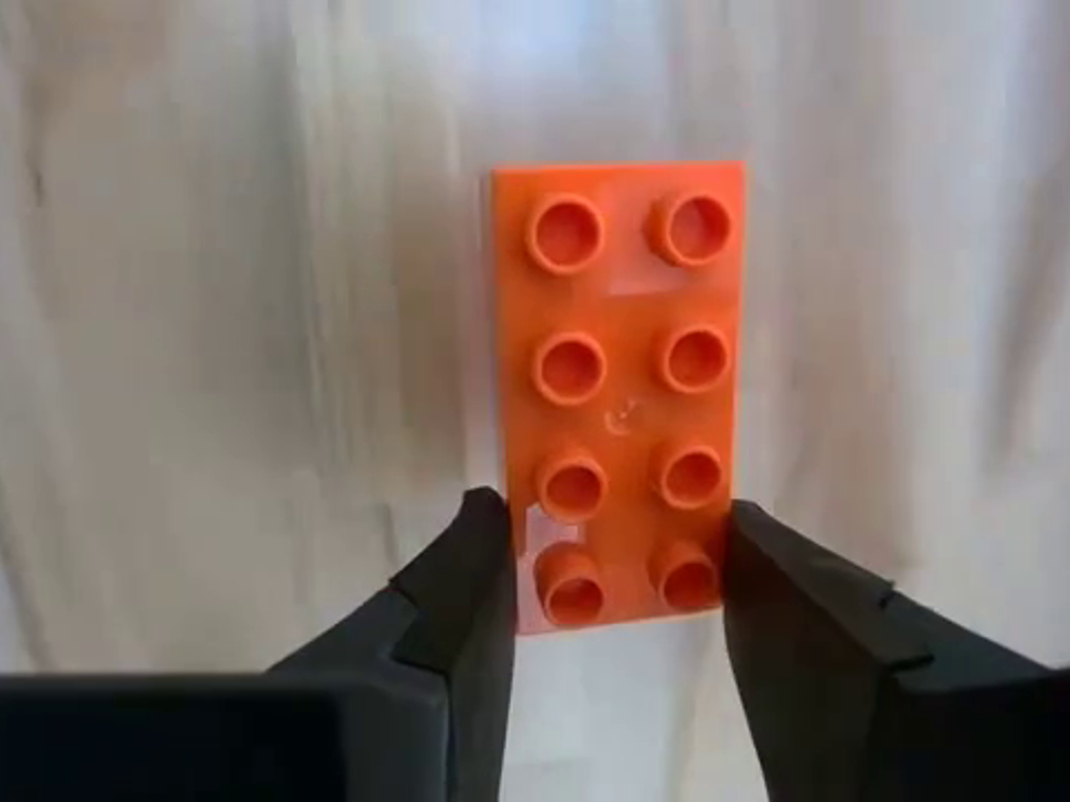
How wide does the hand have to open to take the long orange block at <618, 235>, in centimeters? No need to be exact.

3

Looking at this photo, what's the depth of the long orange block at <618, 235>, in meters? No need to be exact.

0.09

